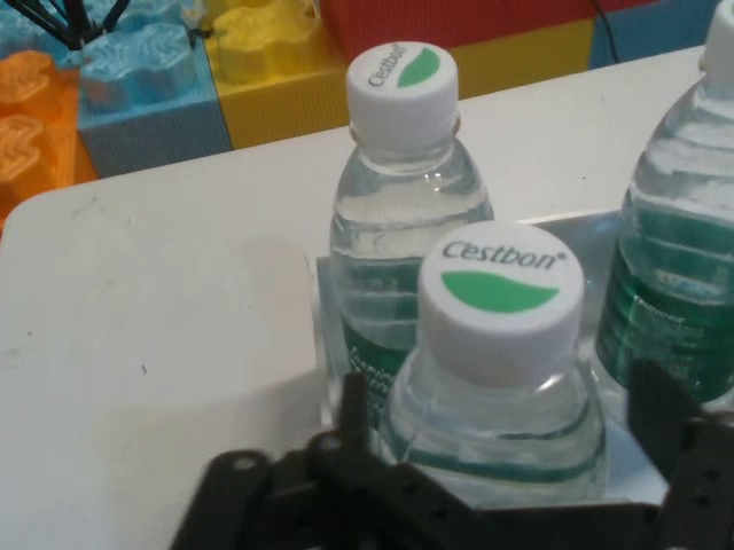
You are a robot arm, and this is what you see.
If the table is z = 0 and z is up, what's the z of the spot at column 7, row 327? Around 0.000 m.
